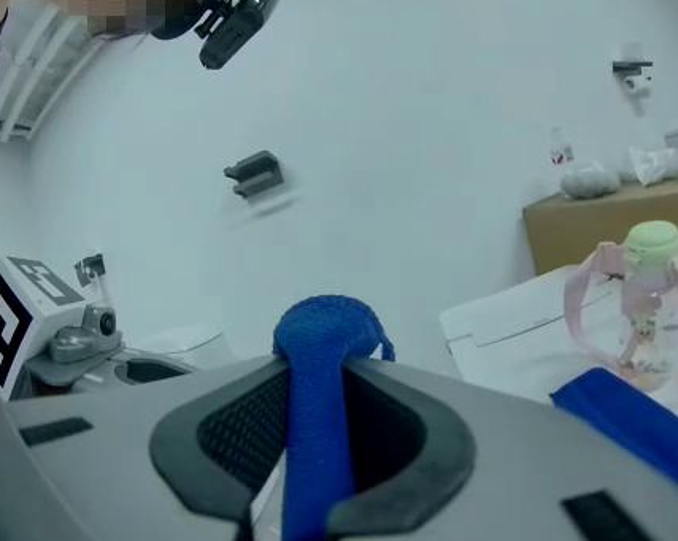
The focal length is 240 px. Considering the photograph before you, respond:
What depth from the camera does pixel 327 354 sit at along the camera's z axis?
10.3 cm

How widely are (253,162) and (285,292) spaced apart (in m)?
0.464

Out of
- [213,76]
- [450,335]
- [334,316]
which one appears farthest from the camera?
[213,76]

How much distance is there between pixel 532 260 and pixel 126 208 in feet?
5.751

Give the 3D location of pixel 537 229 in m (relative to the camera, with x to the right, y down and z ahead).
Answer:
(0.618, -0.109, 0.625)

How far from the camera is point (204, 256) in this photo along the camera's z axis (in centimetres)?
87.4

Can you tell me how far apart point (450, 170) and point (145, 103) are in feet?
4.704

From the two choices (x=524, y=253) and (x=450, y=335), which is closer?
(x=450, y=335)

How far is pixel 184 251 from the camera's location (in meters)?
0.885

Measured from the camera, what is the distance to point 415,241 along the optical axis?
0.755 m

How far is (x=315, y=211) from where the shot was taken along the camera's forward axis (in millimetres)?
782

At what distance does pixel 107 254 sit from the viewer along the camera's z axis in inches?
38.38

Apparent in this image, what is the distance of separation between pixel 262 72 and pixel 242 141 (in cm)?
30.3

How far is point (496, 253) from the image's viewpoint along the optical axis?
0.725 metres

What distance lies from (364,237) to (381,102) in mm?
467

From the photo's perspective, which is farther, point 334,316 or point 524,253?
point 524,253

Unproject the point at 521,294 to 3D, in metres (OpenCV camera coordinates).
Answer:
(0.432, 0.066, 0.502)

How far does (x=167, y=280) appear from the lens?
92.5 cm

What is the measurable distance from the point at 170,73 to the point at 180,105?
23.9 cm

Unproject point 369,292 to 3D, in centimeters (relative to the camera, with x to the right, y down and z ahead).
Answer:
(10.1, 7.5, 80.8)

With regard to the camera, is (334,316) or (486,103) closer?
(334,316)

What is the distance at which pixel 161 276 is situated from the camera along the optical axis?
92.9 centimetres

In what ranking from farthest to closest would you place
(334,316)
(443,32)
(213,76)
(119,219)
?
1. (119,219)
2. (213,76)
3. (443,32)
4. (334,316)
